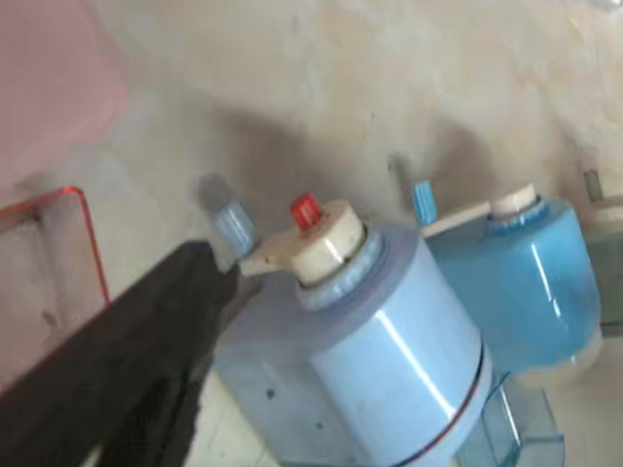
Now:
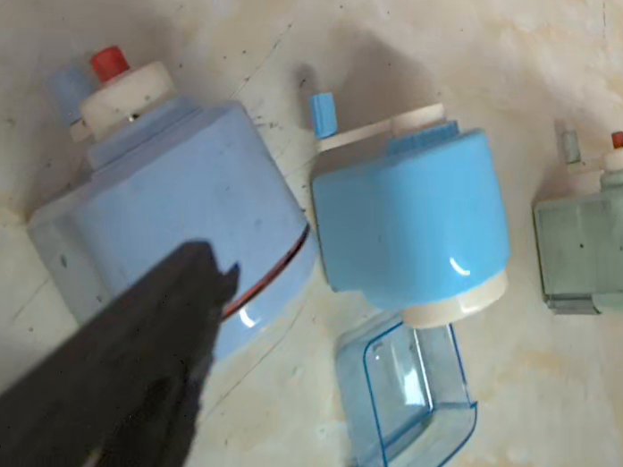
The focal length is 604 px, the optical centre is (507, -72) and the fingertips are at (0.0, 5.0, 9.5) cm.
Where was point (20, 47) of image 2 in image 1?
[172, 185]
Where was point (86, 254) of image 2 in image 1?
[315, 393]
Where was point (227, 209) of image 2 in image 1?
[435, 338]
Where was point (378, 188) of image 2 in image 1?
[491, 271]
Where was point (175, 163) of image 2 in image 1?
[397, 304]
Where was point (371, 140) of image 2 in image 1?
[471, 224]
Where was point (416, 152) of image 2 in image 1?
[521, 235]
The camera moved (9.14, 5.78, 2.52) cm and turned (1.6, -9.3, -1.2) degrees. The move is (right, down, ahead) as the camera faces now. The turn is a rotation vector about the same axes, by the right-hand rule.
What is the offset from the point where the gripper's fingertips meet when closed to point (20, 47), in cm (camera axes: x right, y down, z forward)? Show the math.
Same point in image 1: (172, 185)
Lens distortion: small
With the camera's turn undone = (172, 185) rotated by (-1.6, 9.3, 1.2) degrees = (283, 180)
Disparity in x = 283 - 20 = 263 px
Pixels from centre = 283 - 507 = -224 px
Depth = (focal length * move right - pixels from centre * move ahead) / disparity = (604 * 9.14 - (-224) * 2.52) / 263 = (5520.56 - (-564.48)) / 263 = 6085.04 / 263 = 23.1 cm
Right of the camera ≈ -18.7 cm
Down from the camera ≈ 4.3 cm
From the fingertips = (right, down, depth) - fingertips = (-18.7, 4.3, 23.1) - (0.0, 5.0, 9.5) = (-18.7, -0.7, 13.6) cm
Is that point where the fingertips would close? no
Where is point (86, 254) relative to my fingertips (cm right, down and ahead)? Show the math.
Same point in image 1: (315, 393)
Lens distortion: small
With the camera's turn undone = (315, 393) rotated by (-1.6, 9.3, 1.2) degrees = (406, 399)
Disparity in x = 406 - 86 = 320 px
Pixels from centre = 406 - 507 = -101 px
Depth = (focal length * move right - pixels from centre * move ahead) / disparity = (604 * 9.14 - (-101) * 2.52) / 320 = (5520.56 - (-254.52)) / 320 = 5775.08 / 320 = 18.0 cm
Right of the camera ≈ -12.6 cm
Down from the camera ≈ 9.1 cm
From the fingertips = (right, down, depth) - fingertips = (-12.6, 9.1, 18.0) - (0.0, 5.0, 9.5) = (-12.6, 4.1, 8.5) cm
Is that point where the fingertips would close? no
